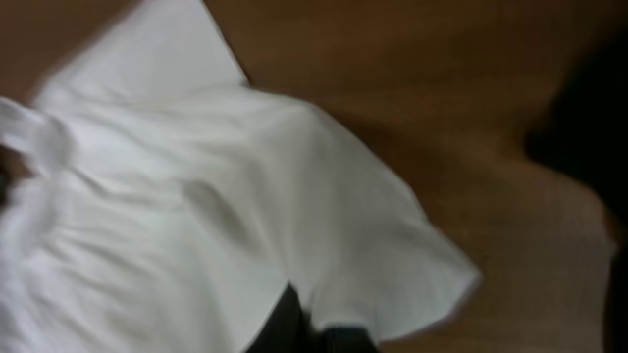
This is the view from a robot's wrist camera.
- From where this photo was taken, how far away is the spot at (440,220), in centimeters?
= 28.7
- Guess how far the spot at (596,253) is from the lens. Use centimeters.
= 26.0
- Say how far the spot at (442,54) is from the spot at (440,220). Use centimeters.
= 15.4
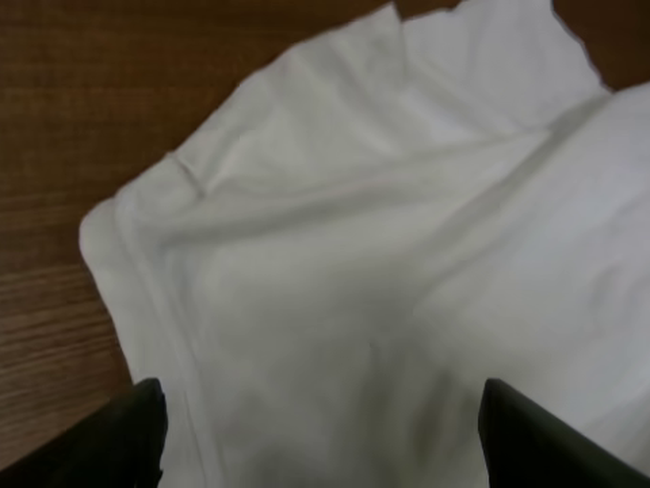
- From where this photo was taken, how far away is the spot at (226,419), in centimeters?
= 14.6
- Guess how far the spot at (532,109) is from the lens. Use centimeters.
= 25.8
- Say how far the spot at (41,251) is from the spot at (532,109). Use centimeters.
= 25.7
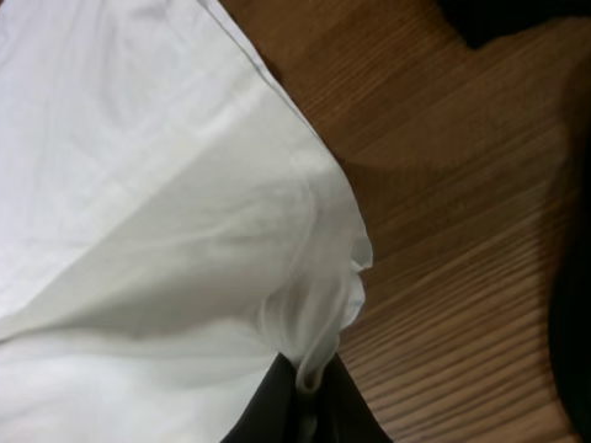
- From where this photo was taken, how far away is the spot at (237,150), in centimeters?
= 32.3
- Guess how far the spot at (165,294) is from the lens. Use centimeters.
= 35.5
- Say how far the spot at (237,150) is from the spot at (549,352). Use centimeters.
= 25.9
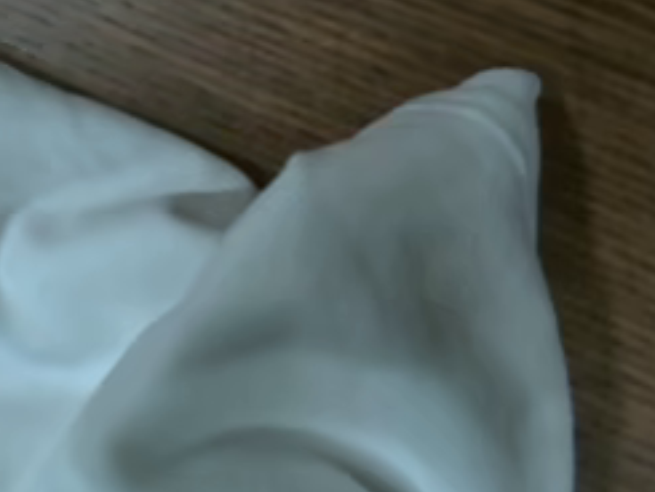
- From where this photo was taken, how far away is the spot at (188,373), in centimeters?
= 13.5
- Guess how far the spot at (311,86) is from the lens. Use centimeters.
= 14.0
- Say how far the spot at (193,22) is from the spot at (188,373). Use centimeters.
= 5.7
